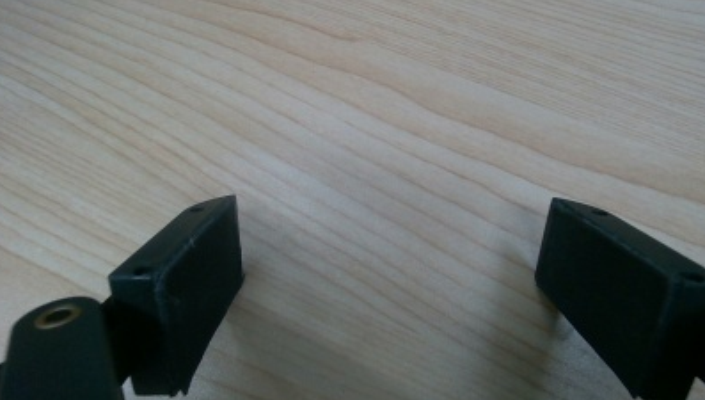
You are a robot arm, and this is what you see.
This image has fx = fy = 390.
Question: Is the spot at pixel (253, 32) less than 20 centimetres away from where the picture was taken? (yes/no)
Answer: Yes.

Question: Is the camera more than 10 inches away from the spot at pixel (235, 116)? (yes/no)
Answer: No.

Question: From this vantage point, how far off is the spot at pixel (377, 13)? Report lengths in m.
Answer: Somewhere near 0.152 metres.

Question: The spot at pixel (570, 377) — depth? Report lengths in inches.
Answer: Maybe 3.5 inches.

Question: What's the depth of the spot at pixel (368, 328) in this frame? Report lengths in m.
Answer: Roughly 0.095 metres.

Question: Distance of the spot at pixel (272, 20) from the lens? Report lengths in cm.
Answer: Approximately 15.0 centimetres.

